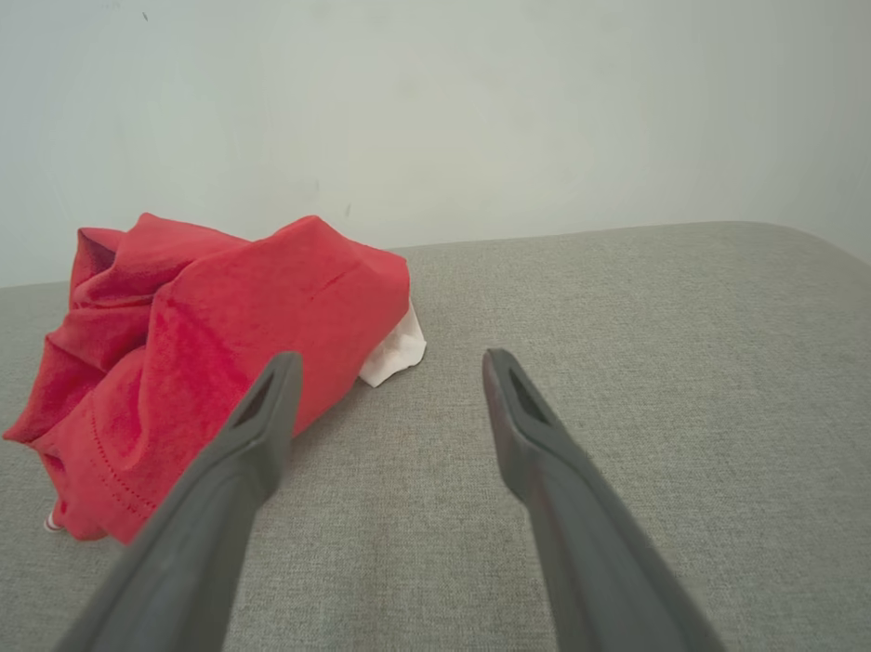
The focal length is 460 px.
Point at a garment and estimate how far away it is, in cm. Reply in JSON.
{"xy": [194, 300], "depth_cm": 19.5}
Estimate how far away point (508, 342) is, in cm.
28.3
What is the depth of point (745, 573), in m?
0.163
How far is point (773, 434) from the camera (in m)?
0.206
